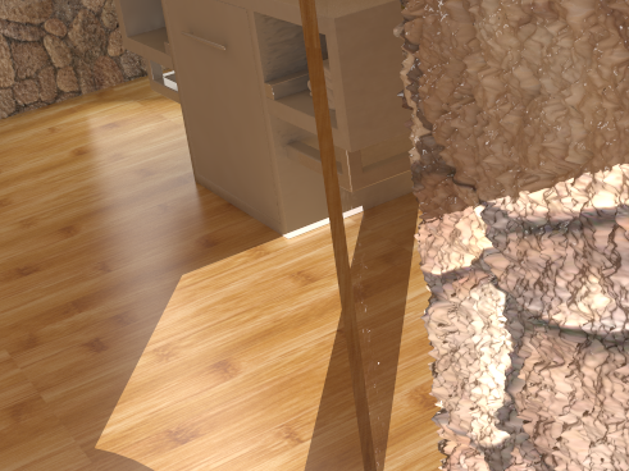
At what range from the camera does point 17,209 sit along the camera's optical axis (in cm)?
294

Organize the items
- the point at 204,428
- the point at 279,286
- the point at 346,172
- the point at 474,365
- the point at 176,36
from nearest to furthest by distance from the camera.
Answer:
the point at 474,365 → the point at 346,172 → the point at 204,428 → the point at 279,286 → the point at 176,36

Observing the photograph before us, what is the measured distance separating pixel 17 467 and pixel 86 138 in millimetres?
1616

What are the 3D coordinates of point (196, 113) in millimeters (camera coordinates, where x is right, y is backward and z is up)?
(-291, -2785, 302)

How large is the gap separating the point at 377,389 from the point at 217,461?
1.23 metres

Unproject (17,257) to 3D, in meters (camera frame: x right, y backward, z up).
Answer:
(-0.70, -2.67, -0.05)

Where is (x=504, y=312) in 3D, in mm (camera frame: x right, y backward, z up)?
(89, -537, -36)

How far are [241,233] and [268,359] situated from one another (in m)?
0.56

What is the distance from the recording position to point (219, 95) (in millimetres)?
2629

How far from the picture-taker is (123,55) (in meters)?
3.77

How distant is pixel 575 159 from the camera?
46 centimetres

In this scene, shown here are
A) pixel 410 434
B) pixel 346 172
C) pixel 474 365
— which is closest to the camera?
pixel 474 365

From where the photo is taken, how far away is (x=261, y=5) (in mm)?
2294

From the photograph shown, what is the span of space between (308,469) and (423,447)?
46.7 inches

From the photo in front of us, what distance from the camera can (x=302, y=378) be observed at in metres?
2.05

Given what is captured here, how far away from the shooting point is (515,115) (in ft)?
1.57

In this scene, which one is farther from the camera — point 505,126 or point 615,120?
point 505,126

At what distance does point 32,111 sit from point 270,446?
2.11 metres

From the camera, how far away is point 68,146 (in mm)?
3327

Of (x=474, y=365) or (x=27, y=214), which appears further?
(x=27, y=214)

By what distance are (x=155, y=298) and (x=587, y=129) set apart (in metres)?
2.01

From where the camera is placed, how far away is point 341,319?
7.28ft
